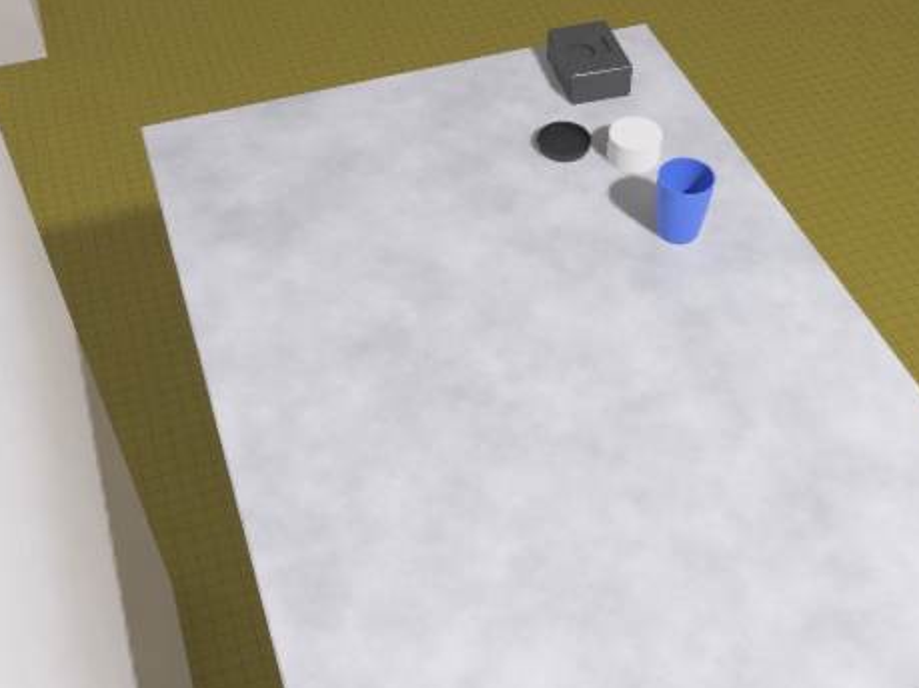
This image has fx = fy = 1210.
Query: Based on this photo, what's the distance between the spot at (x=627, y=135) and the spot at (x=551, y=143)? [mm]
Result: Approximately 77 millimeters
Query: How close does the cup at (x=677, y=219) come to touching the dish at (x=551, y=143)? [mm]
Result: Approximately 105 millimeters
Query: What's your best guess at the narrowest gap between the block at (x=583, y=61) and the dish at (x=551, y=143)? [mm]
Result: Approximately 38 millimeters
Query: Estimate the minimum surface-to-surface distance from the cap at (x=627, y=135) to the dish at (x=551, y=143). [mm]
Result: Approximately 16 millimeters
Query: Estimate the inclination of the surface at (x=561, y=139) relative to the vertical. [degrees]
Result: Approximately 88 deg
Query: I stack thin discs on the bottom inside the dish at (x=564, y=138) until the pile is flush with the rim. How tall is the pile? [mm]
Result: Approximately 7 millimeters
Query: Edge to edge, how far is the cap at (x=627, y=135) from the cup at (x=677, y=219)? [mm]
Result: Approximately 60 millimeters
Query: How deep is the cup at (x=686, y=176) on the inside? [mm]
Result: Approximately 61 millimeters
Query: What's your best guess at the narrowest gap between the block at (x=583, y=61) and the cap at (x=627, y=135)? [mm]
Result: Approximately 65 millimeters
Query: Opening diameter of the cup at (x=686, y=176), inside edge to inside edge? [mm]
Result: Approximately 46 millimeters
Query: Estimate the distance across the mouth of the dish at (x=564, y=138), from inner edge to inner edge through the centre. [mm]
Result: Approximately 49 millimeters
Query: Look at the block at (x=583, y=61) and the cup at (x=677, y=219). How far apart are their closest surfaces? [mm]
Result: Approximately 174 millimeters
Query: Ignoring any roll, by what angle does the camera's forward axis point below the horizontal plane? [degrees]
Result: Approximately 49 deg
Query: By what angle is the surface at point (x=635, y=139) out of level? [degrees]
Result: Approximately 1 deg
